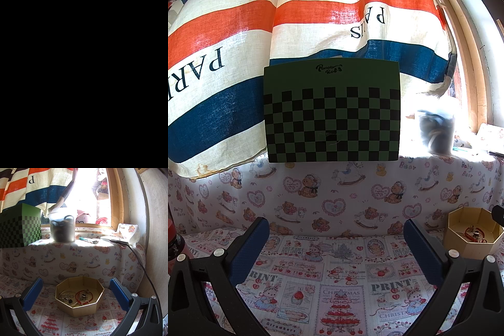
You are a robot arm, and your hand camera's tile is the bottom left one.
**How far away from the viewer does the translucent tub at pixel column 62, row 229 sit (mm)?**
212 millimetres

**From this vantage point, how far off is the green checkered box at pixel column 18, row 231 (mm)?**
162 millimetres

**Depth reading at pixel column 86, row 280 (mm)?**
239 millimetres

**Find the real distance, not the image one, between the green checkered box at pixel column 18, row 231 and the translucent tub at pixel column 62, row 229. Answer in mm.**
136 millimetres

**Estimate the distance between the camera and the octagonal box at pixel column 83, row 308. Answer in mm.**
127 millimetres

